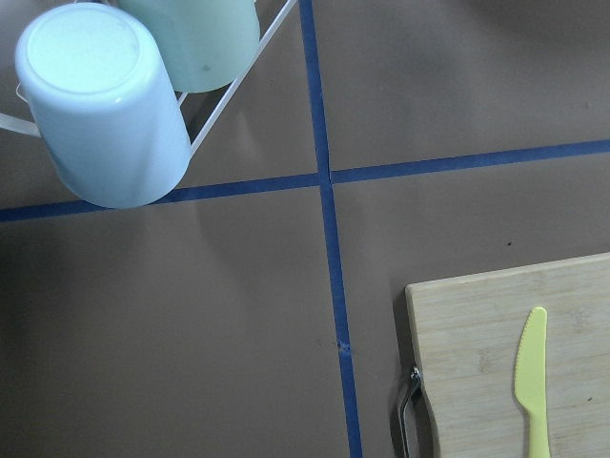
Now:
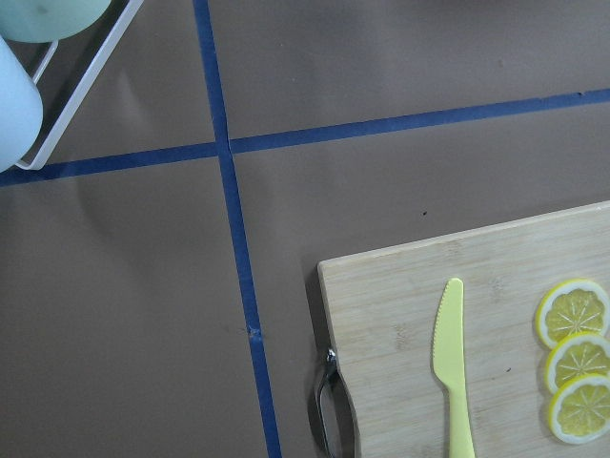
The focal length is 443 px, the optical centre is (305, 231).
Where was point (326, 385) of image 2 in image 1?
[409, 401]
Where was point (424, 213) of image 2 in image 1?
[509, 243]
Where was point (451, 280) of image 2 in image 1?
[535, 308]
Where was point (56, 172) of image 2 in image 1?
[181, 196]
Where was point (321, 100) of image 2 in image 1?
[415, 137]
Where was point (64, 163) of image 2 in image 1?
[187, 188]
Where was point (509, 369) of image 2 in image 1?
[590, 398]
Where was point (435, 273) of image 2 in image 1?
[519, 301]
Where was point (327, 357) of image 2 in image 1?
[411, 374]
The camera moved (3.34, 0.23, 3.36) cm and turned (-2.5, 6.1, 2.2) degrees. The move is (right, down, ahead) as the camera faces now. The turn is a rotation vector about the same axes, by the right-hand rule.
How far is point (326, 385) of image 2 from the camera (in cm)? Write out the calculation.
Same point in image 1: (409, 401)
Lens distortion: small
Without the rotation = (409, 401) rotated by (2.5, -6.1, -2.2) degrees = (365, 373)
Disparity in x = 365 − 326 = 39 px
Pixels from centre = 365 − 305 = 60 px
Depth = (focal length × move right − pixels from centre × move ahead) / disparity = (443 × 3.34 − 60 × 3.36) / 39 = (1479.62 − 201.6) / 39 = 1278.02 / 39 = 32.8 cm
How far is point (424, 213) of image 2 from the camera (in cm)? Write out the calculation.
Same point in image 1: (509, 243)
Lens distortion: small
Without the rotation = (509, 243) rotated by (2.5, -6.1, -2.2) degrees = (454, 217)
Disparity in x = 454 − 424 = 30 px
Pixels from centre = 454 − 305 = 149 px
Depth = (focal length × move right − pixels from centre × move ahead) / disparity = (443 × 3.34 − 149 × 3.36) / 30 = (1479.62 − 500.64) / 30 = 978.98 / 30 = 32.6 cm
